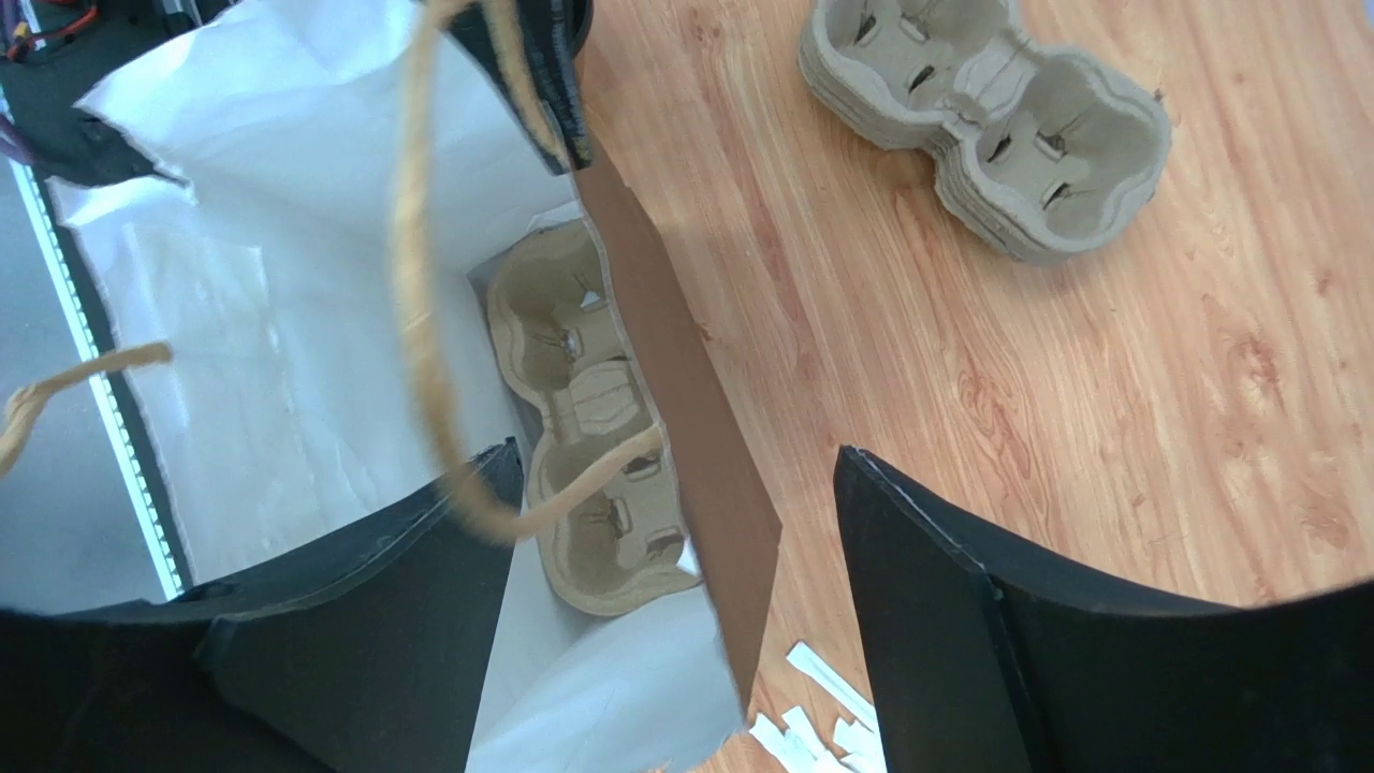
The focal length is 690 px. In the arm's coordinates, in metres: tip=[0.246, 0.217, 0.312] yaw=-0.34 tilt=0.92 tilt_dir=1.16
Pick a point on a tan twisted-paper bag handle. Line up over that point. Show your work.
Tan twisted-paper bag handle: pixel (494, 519)
Where the gripper would land: (642, 429)
Gap right in the picture ≈ -0.035 m
Gap up in the picture ≈ -0.008 m
Picture right, in the arm's axes = (cos(yaw), sin(yaw)) = (cos(-0.34), sin(-0.34)) = (0.943, -0.333)
Picture up, in the arm's axes = (-sin(yaw), cos(yaw)) = (0.333, 0.943)
Move = gap right × picture right + gap up × picture up = -0.035 × (0.943, -0.333) + (-0.008) × (0.333, 0.943) = (-0.036, 0.004) m
Goal = tip + move = (0.246, 0.217) + (-0.036, 0.004) = (0.210, 0.221) m
Distance to move = √((-0.036)² + 0.004²) = 0.036 m
Lined up already (within 0.02 m)? 0.036 ≥ 0.02, so no
